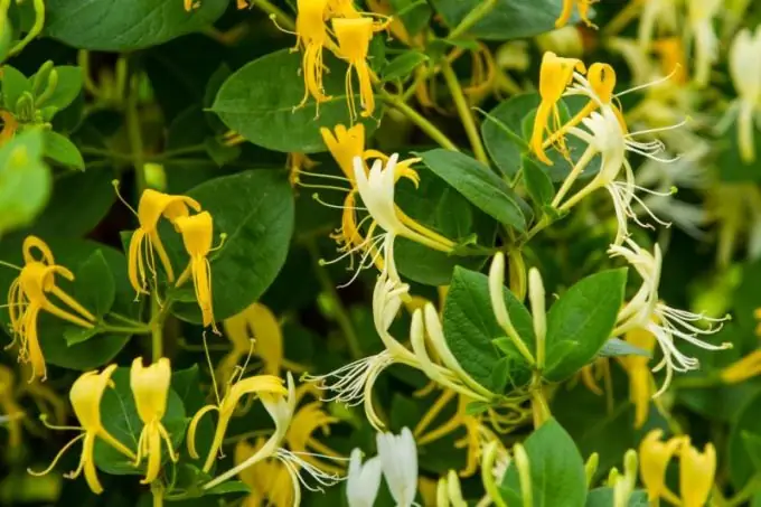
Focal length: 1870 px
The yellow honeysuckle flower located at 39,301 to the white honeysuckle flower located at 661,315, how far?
Approx. 7.2 inches
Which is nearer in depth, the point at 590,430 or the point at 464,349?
The point at 464,349
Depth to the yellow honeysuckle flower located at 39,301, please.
Approx. 21.6 inches
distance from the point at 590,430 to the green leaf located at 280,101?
Approx. 7.3 inches
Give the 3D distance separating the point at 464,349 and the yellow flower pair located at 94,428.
Approx. 4.1 inches
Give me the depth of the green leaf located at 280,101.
Approx. 22.0 inches
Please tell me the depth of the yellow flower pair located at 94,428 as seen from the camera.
Approx. 20.2 inches
